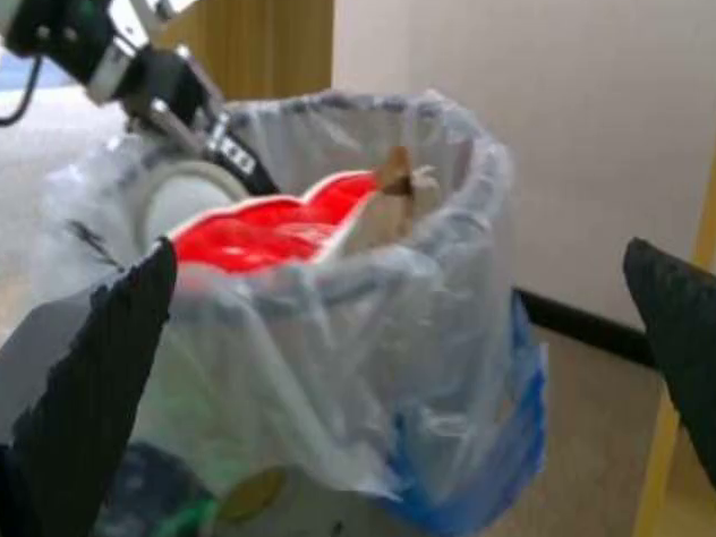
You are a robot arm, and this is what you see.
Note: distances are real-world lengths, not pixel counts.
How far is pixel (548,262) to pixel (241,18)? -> 0.713 meters
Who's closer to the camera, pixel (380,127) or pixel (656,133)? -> pixel (380,127)
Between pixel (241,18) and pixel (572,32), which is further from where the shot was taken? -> pixel (572,32)
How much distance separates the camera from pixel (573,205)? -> 1.104 meters
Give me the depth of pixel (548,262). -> 1.157 meters
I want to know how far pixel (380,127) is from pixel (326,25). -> 0.680 meters
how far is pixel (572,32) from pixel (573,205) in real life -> 0.252 meters
